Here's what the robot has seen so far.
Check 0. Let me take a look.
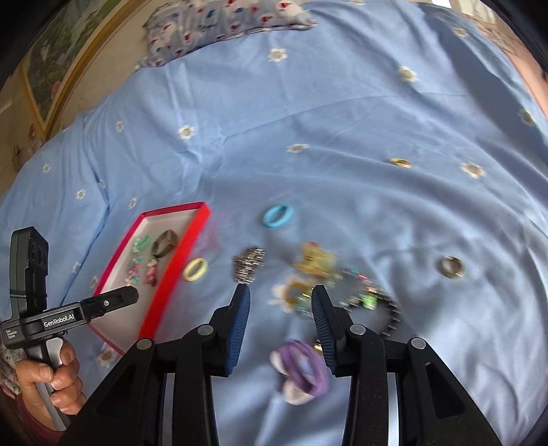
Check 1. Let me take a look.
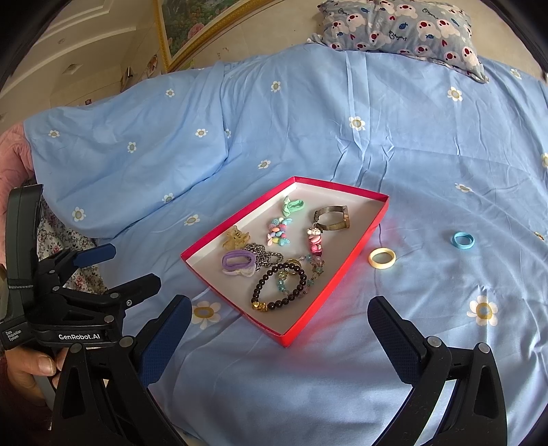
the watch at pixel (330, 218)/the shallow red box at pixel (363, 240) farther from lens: the watch
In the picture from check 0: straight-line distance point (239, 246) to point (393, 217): 19.9 cm
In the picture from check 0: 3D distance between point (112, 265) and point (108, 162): 55.3 cm
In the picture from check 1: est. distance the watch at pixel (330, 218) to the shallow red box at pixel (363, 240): 9.6 cm
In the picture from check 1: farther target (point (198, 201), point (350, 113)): point (198, 201)
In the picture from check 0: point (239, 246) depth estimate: 28.6 cm
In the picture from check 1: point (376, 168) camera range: 46.6 cm
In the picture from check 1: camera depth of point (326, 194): 40.0 cm
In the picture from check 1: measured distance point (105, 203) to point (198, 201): 34.0 cm
